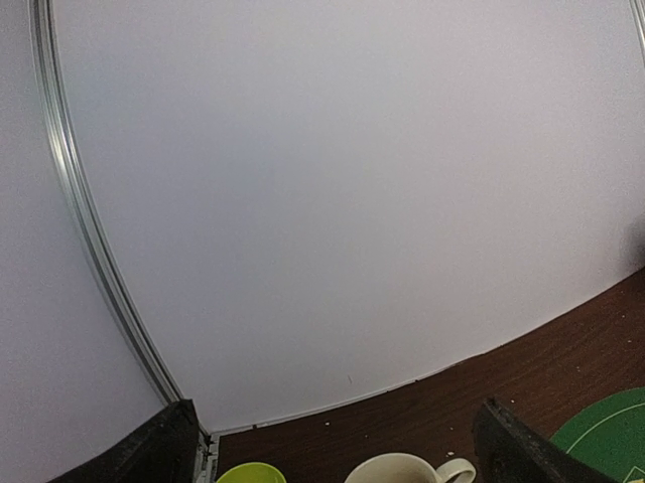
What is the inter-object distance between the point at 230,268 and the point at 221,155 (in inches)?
6.44

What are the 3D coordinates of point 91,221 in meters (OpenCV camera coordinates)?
(-0.358, -0.045, 0.416)

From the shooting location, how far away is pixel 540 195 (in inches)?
20.83

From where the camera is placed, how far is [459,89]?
0.459 meters

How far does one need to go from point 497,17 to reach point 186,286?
67.0cm

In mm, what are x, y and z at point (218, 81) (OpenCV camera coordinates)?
(-156, -234, 407)

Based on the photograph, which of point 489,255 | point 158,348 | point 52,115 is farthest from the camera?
point 489,255

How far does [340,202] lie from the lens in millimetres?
482

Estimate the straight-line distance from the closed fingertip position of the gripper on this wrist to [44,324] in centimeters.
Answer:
37.8

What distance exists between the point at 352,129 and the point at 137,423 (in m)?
0.538

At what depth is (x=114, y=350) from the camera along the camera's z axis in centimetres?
42.2

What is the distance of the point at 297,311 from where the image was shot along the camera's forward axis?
0.518 metres

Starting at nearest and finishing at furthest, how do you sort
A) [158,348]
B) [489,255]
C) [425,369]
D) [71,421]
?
1. [71,421]
2. [158,348]
3. [489,255]
4. [425,369]

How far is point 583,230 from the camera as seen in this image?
22.35 inches

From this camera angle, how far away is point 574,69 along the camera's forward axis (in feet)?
1.551

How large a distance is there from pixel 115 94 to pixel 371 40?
0.378 meters

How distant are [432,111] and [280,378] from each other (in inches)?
19.57

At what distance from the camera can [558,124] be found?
0.498 m

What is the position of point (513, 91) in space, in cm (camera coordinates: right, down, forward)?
(30.4, -27.0, 47.0)

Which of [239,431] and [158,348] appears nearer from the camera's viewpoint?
[158,348]

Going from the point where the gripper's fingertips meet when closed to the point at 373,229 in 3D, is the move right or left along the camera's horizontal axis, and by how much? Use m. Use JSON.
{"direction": "right", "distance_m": 0.060}

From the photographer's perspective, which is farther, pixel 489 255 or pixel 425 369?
pixel 425 369

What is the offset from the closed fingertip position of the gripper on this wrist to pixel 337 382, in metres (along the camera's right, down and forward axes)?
(0.007, 0.178, 0.472)

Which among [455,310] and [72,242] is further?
[455,310]

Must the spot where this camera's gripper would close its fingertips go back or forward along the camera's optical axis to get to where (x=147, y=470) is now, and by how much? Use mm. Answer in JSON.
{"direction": "back", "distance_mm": 30}

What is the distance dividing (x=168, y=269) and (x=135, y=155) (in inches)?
6.95

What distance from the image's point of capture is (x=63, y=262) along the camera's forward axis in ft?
1.154
